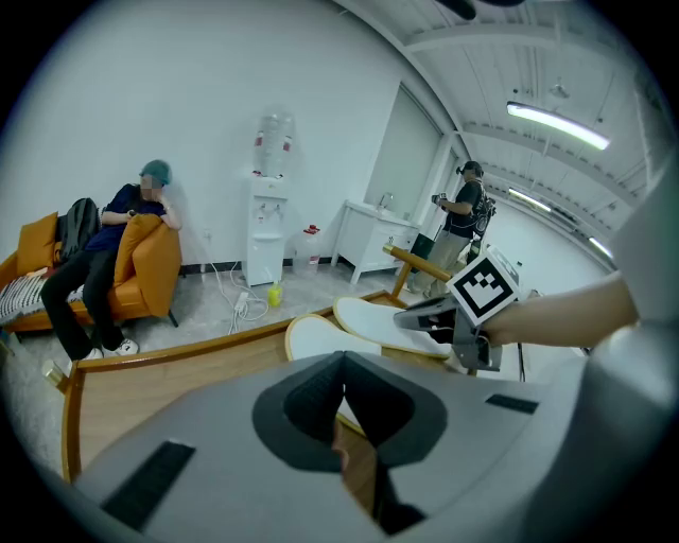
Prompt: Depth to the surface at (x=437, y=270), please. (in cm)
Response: 34.3 cm

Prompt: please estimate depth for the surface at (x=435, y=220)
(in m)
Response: 3.049 m

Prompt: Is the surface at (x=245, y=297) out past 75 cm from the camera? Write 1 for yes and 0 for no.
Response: 1

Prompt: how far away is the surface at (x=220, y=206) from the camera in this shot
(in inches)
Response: 40.7 in

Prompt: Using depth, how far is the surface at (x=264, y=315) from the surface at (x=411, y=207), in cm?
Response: 273.8 cm

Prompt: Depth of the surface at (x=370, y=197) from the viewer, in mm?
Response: 1926 mm

